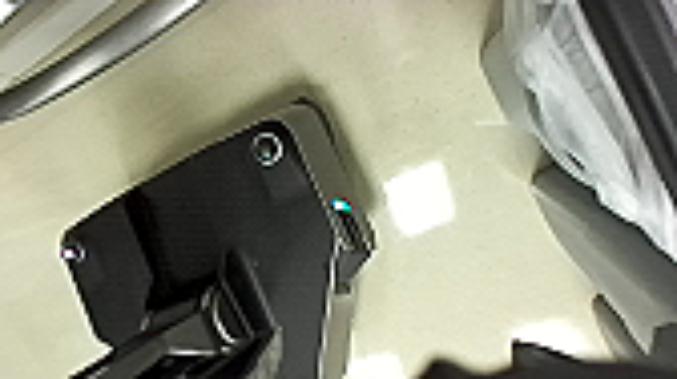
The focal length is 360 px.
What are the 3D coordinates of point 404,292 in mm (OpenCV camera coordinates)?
(172, 264, 934)

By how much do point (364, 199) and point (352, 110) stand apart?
218 mm

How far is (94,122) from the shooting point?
106.4 centimetres

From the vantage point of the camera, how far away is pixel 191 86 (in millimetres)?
961

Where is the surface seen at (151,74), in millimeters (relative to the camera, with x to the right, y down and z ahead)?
(-504, -311, 984)

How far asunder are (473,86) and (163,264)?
2.535 ft

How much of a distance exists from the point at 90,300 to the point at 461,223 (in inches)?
34.04

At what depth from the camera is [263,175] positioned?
0.649 m

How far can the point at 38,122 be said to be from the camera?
44.00 inches

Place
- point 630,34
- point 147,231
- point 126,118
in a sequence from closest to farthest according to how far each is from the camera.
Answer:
point 630,34 → point 147,231 → point 126,118

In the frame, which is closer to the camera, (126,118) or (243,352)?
(243,352)

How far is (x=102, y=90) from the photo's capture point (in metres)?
1.034

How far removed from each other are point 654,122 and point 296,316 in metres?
0.588

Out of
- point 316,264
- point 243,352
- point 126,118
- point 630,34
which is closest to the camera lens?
point 243,352

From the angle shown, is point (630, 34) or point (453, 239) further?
point (453, 239)

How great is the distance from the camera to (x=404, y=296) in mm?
936

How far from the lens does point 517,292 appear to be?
2.853 ft

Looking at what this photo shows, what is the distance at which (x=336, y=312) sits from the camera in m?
0.685

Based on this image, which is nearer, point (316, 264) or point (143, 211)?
point (316, 264)

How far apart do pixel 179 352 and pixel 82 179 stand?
81.2 centimetres

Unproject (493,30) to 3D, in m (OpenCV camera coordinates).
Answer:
(0.327, -0.335, 0.764)

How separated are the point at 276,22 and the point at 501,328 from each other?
36.57 inches

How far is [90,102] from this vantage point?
105.3 cm
